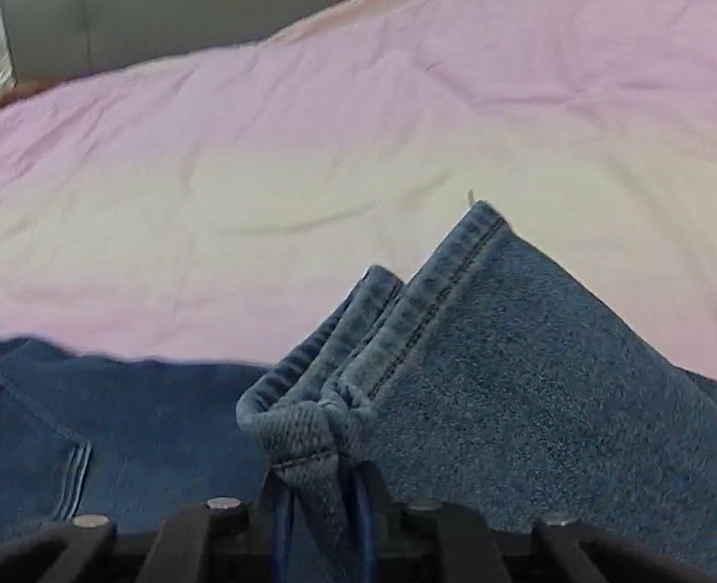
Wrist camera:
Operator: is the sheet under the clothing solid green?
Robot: no, the sheet is pink and pale yellow in soft bands.
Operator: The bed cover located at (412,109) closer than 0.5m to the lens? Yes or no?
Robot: no
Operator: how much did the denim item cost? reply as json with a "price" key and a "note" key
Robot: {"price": null, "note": "can't tell the price from a photo"}
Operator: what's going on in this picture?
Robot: a gripper is holding the hemmed edge of a blue denim garment lying on a pink and pale yellow sheet.
